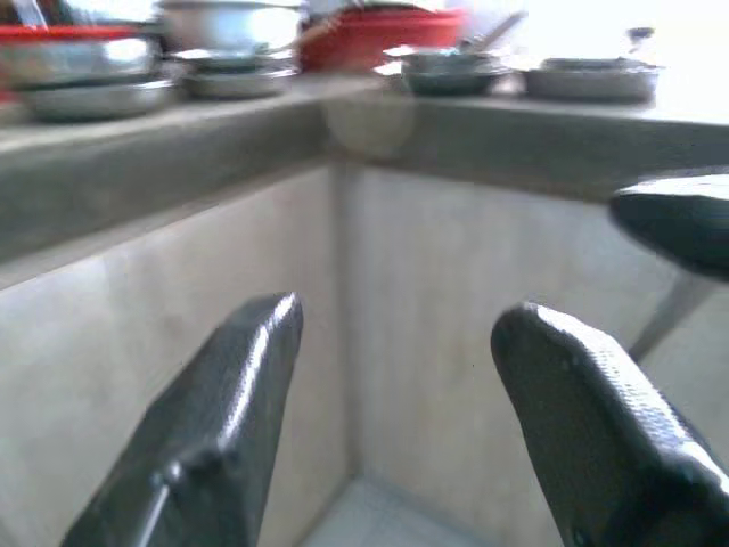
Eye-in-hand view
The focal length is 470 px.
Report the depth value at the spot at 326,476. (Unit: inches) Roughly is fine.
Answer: 33 in
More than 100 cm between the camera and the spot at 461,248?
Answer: No
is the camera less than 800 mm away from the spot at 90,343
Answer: Yes
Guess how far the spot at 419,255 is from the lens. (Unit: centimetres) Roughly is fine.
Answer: 70 cm
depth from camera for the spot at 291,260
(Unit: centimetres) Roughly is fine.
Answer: 60 cm
